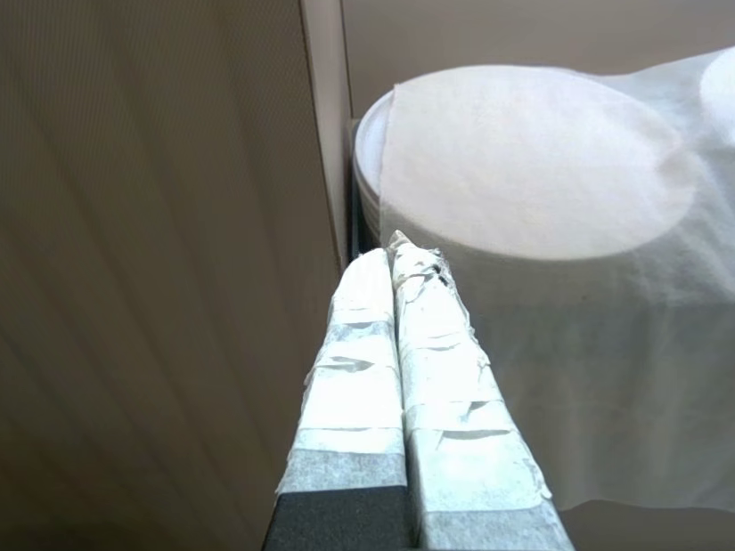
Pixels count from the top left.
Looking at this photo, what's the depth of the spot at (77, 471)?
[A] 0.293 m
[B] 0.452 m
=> B
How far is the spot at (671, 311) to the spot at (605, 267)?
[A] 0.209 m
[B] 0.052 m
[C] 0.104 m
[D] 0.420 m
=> B
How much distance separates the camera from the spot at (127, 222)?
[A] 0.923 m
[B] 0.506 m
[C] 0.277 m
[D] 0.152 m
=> C
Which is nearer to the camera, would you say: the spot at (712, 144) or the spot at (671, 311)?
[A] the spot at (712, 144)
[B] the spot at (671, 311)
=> B
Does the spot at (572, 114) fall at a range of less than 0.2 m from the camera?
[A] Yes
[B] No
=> B
